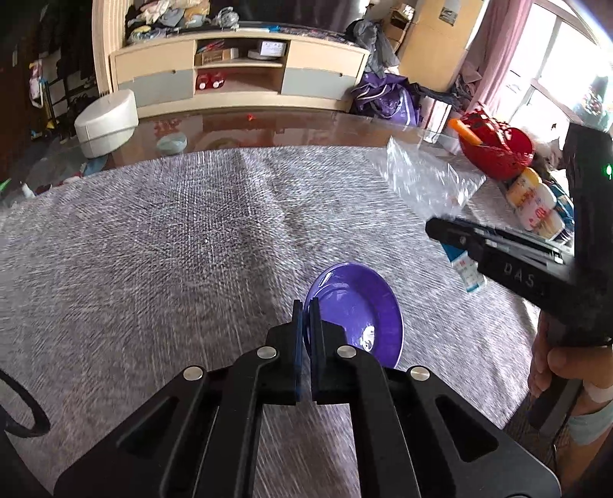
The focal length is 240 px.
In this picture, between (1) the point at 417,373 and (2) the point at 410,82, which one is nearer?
(1) the point at 417,373

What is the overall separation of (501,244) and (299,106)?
1455mm

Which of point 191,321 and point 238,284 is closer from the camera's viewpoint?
point 191,321

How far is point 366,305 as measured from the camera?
0.487ft

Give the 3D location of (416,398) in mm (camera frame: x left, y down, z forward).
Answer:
(-33, 45, 54)

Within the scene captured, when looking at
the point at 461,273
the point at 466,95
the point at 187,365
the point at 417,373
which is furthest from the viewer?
the point at 466,95

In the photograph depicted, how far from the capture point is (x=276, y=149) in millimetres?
271

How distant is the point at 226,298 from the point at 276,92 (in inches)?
54.17

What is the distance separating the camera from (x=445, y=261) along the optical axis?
22.5cm

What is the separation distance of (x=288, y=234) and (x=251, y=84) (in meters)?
1.408

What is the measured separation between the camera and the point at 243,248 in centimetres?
18.4

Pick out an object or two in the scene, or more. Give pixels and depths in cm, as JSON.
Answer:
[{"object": "grey woven cloth", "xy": [161, 238], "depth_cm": 17.3}, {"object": "purple dish", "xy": [356, 307], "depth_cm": 14.6}]

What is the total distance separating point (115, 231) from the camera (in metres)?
0.164

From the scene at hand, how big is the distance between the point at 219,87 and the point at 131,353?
1.459 m

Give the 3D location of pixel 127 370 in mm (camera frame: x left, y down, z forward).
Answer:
(122, 84, 109)

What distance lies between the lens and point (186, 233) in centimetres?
18.1

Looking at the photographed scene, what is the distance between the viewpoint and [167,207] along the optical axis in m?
0.191

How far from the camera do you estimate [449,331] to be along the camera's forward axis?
0.577 ft
